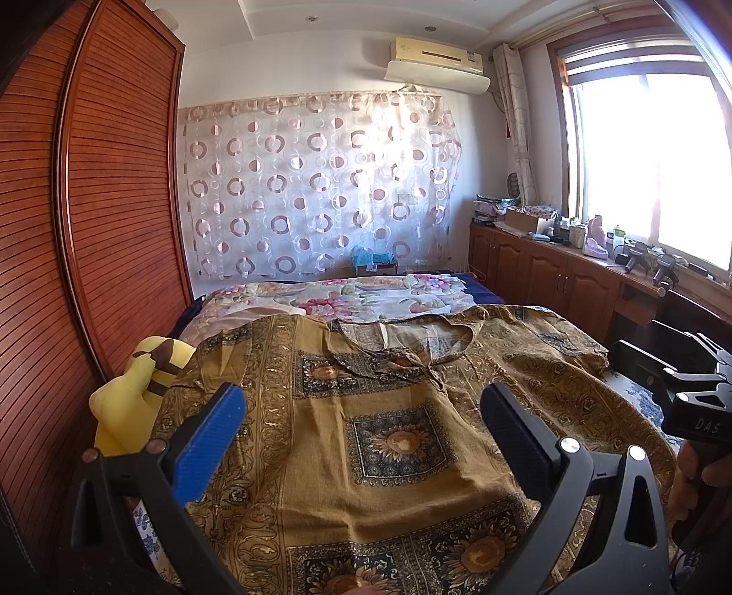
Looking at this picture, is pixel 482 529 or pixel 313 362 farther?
pixel 313 362

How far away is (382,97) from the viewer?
5.624 feet

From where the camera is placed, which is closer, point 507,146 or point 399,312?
point 399,312

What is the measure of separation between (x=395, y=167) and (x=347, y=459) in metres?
2.098

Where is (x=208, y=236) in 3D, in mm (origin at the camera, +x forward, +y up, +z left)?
(1892, 521, 1197)

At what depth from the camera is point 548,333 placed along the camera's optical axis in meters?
0.403

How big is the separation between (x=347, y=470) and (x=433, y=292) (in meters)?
1.236

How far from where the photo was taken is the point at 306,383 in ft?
1.057

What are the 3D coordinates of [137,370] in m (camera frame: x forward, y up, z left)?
(0.395, -0.126, 0.429)

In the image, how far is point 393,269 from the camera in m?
2.012

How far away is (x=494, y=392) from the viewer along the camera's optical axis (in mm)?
92

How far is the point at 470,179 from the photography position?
207.0 centimetres

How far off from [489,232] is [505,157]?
816mm

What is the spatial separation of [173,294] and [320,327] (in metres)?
0.979

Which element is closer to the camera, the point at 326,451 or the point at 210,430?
the point at 210,430

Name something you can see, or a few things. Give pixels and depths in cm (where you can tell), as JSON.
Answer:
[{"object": "wooden wardrobe", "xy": [92, 252]}, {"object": "yellow plush toy", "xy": [133, 394], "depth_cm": 36.1}, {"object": "floral sheet", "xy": [348, 298], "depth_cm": 130.6}, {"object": "golden-brown patterned shirt", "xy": [384, 458], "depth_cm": 22.0}]

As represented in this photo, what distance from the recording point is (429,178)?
1.995m

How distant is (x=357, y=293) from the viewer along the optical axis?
1.370 m
